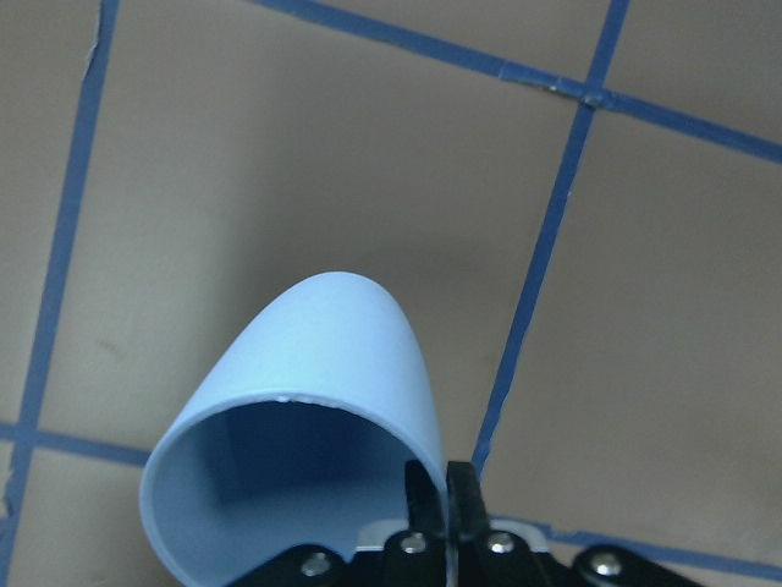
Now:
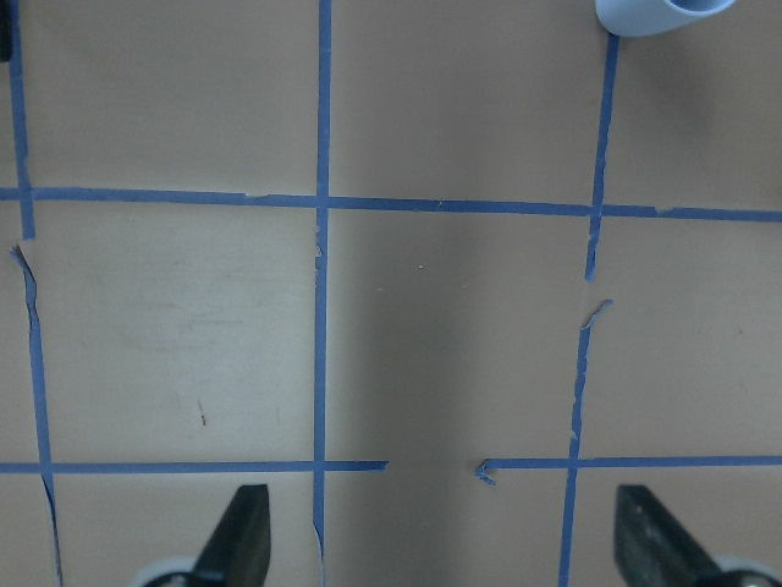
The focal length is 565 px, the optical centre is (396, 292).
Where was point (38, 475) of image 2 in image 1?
out of view
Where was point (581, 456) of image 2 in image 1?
out of view
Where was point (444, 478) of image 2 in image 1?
out of view
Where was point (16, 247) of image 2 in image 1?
out of view
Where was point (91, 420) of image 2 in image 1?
out of view
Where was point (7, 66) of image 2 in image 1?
out of view
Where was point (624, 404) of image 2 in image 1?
out of view
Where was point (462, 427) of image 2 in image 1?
out of view
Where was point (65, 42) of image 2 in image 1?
out of view
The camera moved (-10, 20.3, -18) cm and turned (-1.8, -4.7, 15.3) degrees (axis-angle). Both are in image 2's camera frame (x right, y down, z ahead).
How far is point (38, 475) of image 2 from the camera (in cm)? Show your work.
Match in image 1: out of view, so can't triangulate
Depth by eye ≈ 49.9 cm
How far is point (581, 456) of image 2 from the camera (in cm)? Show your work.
Match in image 1: out of view, so can't triangulate
Depth by eye ≈ 53.8 cm
